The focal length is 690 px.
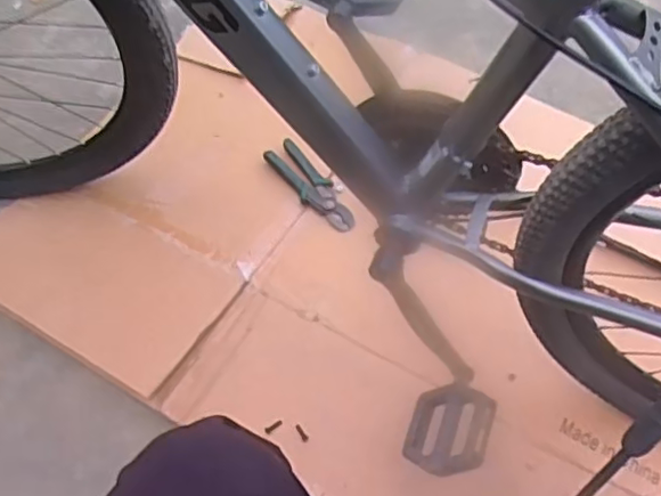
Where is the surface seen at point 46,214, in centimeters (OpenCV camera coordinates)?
(-40.2, -4.7, 98.2)

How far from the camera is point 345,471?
0.78 meters

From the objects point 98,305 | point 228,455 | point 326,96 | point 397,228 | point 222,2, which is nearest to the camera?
point 228,455

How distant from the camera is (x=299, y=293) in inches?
35.58

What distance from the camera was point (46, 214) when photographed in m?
0.98

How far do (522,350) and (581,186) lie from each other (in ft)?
1.23

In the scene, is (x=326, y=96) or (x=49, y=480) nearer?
(x=326, y=96)

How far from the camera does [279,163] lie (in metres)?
1.00

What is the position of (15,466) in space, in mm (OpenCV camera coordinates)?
(-368, 256, 811)

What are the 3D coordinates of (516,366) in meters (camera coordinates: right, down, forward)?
(0.222, 0.141, 0.824)

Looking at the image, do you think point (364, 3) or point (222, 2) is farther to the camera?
point (364, 3)

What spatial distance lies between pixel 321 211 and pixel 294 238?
0.06 meters

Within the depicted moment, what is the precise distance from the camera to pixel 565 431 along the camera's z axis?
807 mm

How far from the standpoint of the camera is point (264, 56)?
0.53 m

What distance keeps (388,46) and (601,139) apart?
649 mm

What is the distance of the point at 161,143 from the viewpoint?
41.22 inches

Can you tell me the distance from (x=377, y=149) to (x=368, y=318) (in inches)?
13.67

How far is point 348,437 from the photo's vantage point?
31.64 inches

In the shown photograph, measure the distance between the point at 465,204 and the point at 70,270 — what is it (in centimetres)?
55.5

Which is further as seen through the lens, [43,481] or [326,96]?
[43,481]

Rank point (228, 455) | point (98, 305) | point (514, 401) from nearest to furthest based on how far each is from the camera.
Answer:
point (228, 455), point (514, 401), point (98, 305)

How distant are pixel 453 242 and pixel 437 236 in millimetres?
15

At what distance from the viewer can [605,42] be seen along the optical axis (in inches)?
16.15
